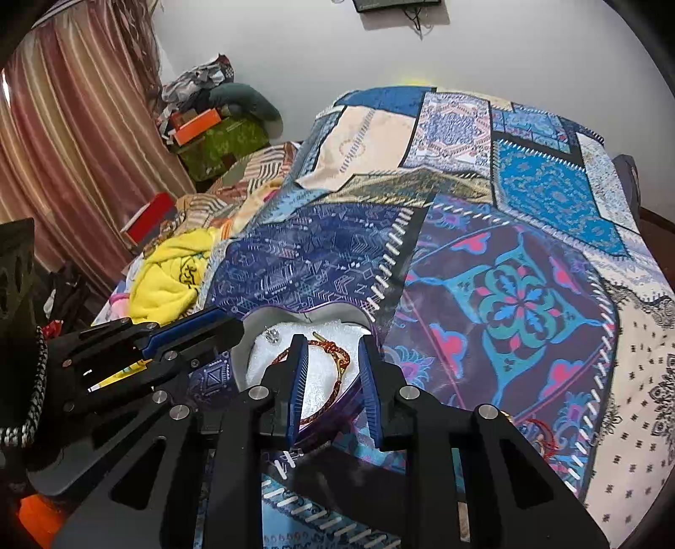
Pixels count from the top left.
<question>How far from the camera would you say the point at (x=224, y=80) is? No need to be exact.</question>
<answer>That's 115 centimeters.</answer>
<question>Q: distance between the point at (x=224, y=80) and the point at (x=242, y=493)? No need to be exact.</question>
<answer>My estimate is 178 centimeters.</answer>
<question>Tell me the distance from the viewpoint to the point at (x=242, y=493). No need to be exact.</question>
<answer>I'd say 4 centimeters.</answer>
<question>Which one's further back, the point at (x=418, y=471) or the point at (x=189, y=344)?</question>
<answer>Looks like the point at (x=189, y=344).</answer>
<question>Verify: the point at (x=458, y=345) has smaller depth from the camera than the point at (x=260, y=160).</question>
<answer>yes</answer>
<question>Find the depth of the point at (x=430, y=183). No need to be exact.</question>
<answer>29 centimeters or so.</answer>
